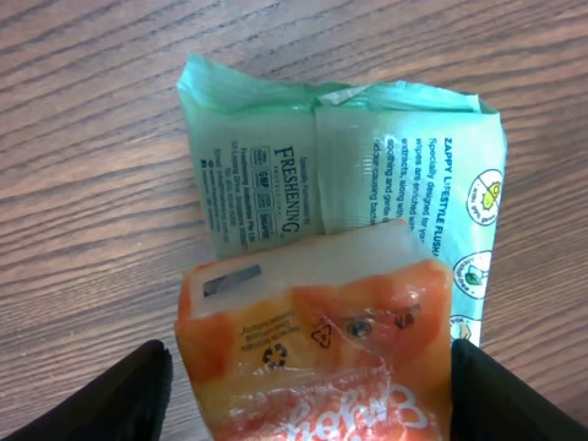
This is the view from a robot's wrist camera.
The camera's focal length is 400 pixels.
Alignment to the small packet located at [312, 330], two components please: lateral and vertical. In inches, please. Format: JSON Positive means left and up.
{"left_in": -0.1, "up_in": 0.9}
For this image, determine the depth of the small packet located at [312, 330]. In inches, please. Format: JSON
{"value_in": 2.9}
